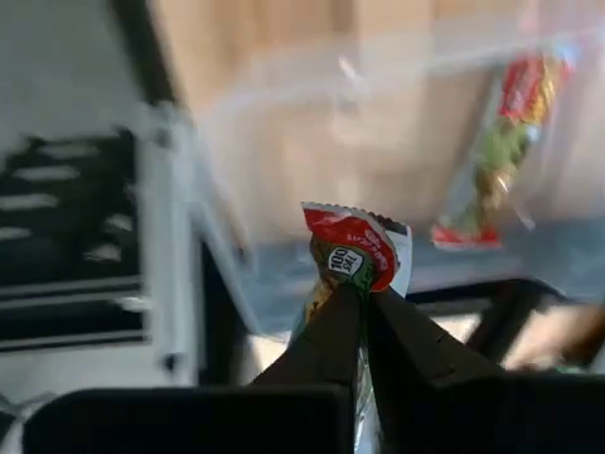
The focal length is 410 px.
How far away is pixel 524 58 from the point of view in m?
0.206

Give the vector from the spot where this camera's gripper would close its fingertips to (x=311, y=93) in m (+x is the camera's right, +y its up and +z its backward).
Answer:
(-0.010, 0.089, -0.106)

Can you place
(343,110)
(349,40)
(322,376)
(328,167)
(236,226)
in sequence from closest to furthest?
1. (322,376)
2. (349,40)
3. (343,110)
4. (328,167)
5. (236,226)

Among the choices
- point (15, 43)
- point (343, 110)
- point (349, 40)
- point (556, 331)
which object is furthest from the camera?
point (15, 43)

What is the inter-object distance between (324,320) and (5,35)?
0.971 m

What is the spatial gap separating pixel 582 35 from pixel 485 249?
0.134 meters

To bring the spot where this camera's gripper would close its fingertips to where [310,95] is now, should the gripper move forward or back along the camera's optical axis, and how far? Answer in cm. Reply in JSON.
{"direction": "forward", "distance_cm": 10.7}

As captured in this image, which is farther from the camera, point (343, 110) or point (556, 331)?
point (556, 331)

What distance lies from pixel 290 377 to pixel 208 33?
0.183 m

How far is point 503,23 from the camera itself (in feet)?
0.643

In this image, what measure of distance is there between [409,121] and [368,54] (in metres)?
0.044

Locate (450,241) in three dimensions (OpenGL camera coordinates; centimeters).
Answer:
(10.1, -1.0, -27.2)

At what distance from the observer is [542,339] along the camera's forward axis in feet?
1.135

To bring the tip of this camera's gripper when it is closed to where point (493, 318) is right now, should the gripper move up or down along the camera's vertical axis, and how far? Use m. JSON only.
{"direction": "down", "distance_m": 0.035}

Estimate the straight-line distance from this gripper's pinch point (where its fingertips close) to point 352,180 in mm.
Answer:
148

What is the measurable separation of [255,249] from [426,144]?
5.07 inches

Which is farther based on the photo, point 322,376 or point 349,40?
point 349,40

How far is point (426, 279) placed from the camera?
25.2 cm

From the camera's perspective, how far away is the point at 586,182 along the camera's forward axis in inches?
10.07

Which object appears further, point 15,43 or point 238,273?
point 15,43

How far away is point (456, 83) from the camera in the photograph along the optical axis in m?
0.213

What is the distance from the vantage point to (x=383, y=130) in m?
0.228

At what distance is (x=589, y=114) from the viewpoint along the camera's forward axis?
22.7cm

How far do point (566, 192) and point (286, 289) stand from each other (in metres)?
0.198

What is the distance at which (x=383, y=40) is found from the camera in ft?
0.654

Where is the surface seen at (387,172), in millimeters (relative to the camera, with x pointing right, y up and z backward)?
(52, 33, -245)

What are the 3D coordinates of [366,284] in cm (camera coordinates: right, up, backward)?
(1.6, -1.4, -9.9)
